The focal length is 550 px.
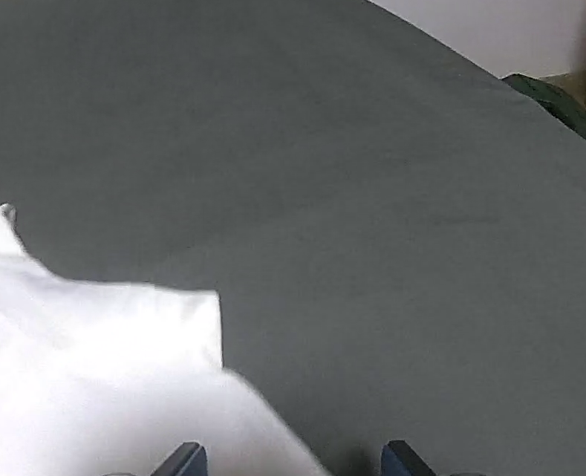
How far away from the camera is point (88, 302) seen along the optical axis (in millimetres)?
210

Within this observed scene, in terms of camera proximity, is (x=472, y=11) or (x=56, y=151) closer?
(x=56, y=151)

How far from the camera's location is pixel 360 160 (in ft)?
0.945

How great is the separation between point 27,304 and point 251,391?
101mm

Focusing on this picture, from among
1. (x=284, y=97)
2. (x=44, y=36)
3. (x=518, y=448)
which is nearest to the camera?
(x=518, y=448)

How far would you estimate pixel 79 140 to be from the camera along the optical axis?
1.009 ft

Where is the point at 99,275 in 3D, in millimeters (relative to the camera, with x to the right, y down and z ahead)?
(-85, 15, 233)

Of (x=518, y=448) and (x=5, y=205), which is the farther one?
(x=5, y=205)

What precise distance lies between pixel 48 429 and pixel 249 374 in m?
0.077

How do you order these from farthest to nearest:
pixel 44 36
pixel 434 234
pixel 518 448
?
pixel 44 36
pixel 434 234
pixel 518 448

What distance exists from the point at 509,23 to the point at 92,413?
1005 mm

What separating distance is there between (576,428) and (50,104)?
351mm

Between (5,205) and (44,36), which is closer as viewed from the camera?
(5,205)

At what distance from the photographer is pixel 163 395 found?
187 mm

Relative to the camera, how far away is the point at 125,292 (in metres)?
0.213

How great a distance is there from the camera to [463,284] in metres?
0.228

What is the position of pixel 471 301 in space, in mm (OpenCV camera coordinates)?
(74, 25, 222)

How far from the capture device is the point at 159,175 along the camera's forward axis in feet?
0.921

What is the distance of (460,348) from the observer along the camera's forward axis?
0.205 m

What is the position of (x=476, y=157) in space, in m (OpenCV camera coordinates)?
(0.100, -0.046, 0.292)

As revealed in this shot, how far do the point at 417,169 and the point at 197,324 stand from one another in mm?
144

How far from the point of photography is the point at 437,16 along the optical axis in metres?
0.853

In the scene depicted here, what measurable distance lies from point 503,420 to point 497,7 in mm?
910
